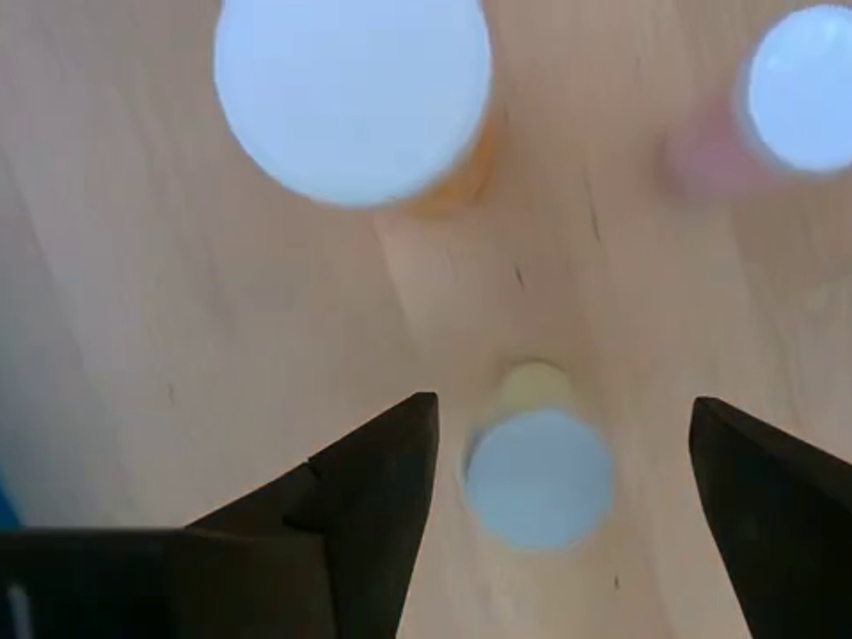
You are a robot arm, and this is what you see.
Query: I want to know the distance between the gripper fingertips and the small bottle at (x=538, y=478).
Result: About 1.7 cm
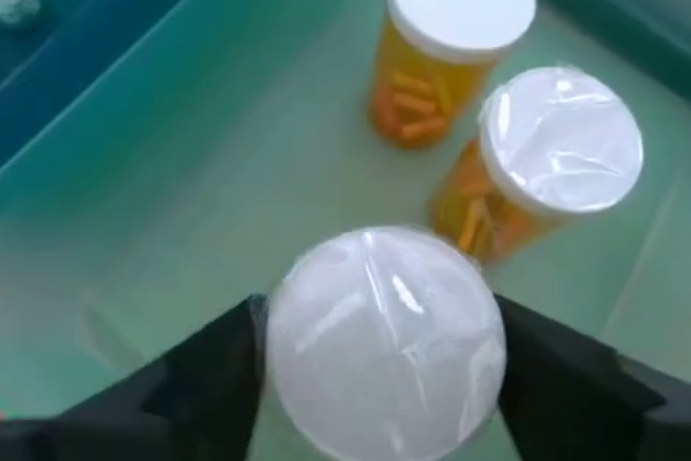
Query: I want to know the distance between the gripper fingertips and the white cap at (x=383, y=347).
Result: About 1.7 cm
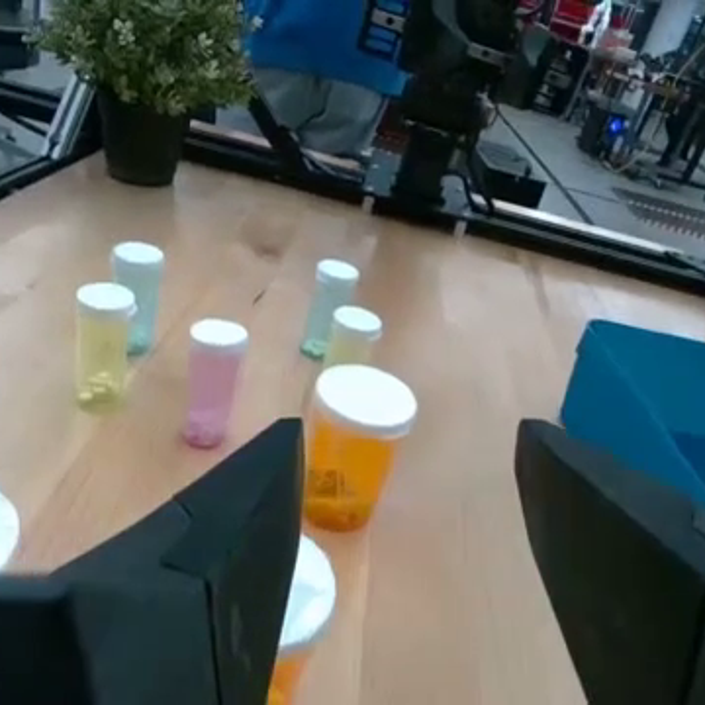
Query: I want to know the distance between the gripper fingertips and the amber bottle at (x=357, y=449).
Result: About 16.2 cm
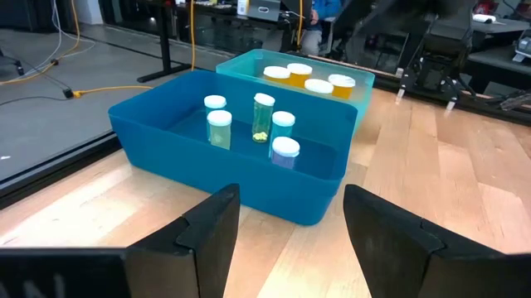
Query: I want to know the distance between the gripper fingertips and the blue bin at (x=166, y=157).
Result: About 21.3 cm
